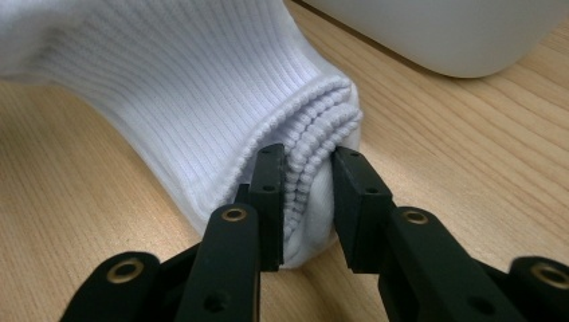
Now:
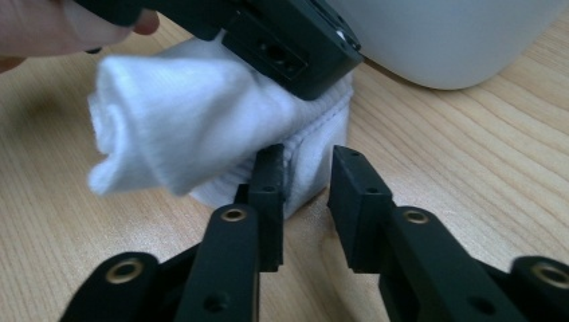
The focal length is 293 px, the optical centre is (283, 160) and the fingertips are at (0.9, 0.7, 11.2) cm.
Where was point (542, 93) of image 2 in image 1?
[560, 79]
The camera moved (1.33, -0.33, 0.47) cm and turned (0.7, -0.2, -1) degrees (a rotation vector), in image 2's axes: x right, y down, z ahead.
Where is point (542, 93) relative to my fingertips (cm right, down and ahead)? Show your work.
Match in image 1: (560, 79)
Lens distortion: small
With the camera's turn undone = (560, 79) rotated by (-0.7, 0.2, 1) degrees = (562, 87)
Shift in x = 562 - 542 = 20 px
Pixels from centre = 562 - 283 = 279 px
Depth = (focal length * move right - pixels from centre * move ahead) / shift = (293 * 1.33 - 279 * 0.47) / 20 = (389.69 - 131.13) / 20 = 258.56 / 20 = 12.9 cm
Right of the camera = (x - centre x) * depth / focal length = (542 - 283) * 12.9 / 293 = 11.4 cm
Down from the camera = (y - centre y) * depth / focal length = (93 - 160) * 12.9 / 293 = -2.9 cm
Offset = (right, down, depth) - fingertips = (11.4, -2.9, 12.9) - (0.9, 0.7, 11.2) = (10.5, -3.6, 1.7) cm
If I closed now, would that point be between the fingertips? no
